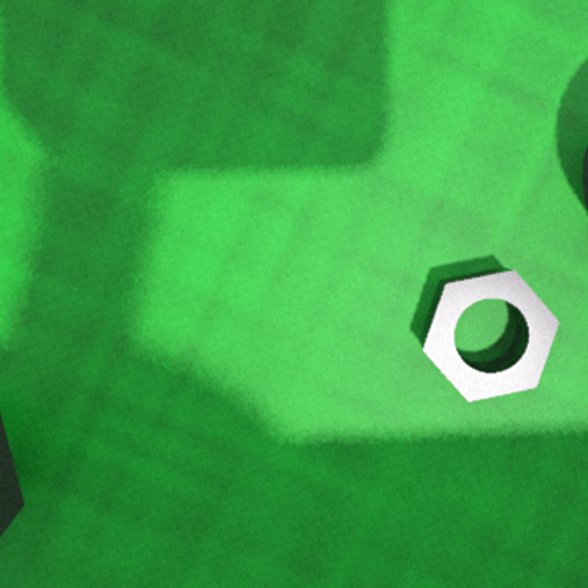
sideways move to the nut near 520,351 (centimetres) ... right by 1.6
TCP lateral offset to point 79,98 (centimetres) ... left by 4.5
required vertical fingertip shift to the nut near 520,351, wrist frame (centimetres) ... up by 1.2
